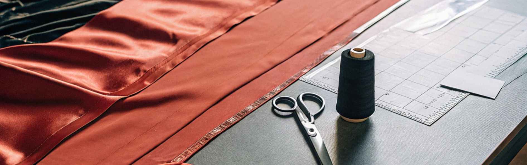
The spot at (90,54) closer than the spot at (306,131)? no
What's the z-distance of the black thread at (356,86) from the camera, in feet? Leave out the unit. 3.8
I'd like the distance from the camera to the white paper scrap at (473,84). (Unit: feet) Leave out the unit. 4.3
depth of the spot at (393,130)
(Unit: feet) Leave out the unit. 3.9
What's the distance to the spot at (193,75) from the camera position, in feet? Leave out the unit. 4.7
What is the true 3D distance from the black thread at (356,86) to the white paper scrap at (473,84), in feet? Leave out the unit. 0.9
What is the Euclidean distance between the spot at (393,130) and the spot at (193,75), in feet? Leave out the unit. 1.4
